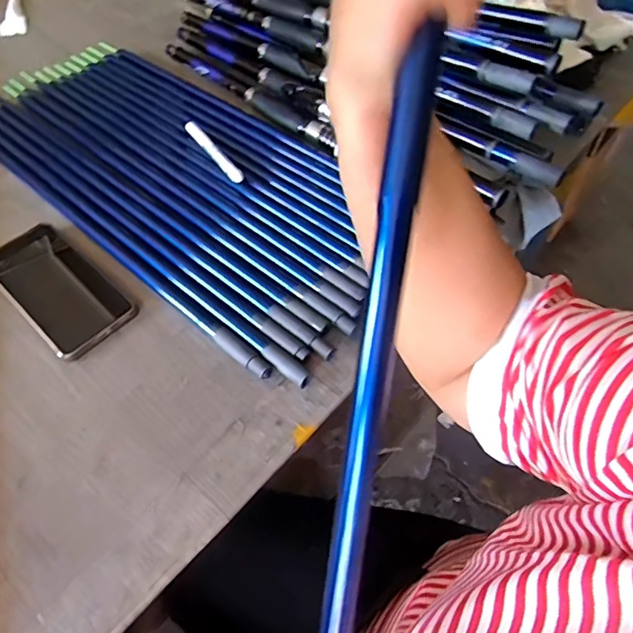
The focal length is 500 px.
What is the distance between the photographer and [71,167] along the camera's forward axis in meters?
0.571

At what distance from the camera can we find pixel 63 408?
410mm

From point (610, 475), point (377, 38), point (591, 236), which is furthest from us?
point (591, 236)

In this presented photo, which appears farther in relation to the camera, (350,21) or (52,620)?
(52,620)

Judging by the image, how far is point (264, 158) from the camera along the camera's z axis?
0.566 metres

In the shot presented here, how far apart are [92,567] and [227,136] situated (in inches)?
18.03

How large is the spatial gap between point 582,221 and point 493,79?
1.265 metres

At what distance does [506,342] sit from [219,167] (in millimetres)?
374

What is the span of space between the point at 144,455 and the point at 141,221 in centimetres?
24.9

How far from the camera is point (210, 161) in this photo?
559 millimetres

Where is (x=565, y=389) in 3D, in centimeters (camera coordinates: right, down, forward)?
(12.5, 3.7, 25.2)

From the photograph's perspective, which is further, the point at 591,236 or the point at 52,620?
the point at 591,236

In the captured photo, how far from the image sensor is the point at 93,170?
0.565m

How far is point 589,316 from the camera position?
276mm

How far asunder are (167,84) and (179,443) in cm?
48.9

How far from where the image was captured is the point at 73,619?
32.2cm

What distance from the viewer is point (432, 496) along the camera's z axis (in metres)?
1.105

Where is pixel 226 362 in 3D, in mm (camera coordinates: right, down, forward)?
(-76, 39, 425)

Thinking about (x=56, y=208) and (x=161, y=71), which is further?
(x=161, y=71)

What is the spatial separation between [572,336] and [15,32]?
3.005ft

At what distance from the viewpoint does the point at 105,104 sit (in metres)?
0.642

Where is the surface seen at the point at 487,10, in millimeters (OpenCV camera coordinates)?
(181, -324, 533)

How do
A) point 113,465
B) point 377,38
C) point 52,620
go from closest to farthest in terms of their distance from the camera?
point 377,38 → point 52,620 → point 113,465
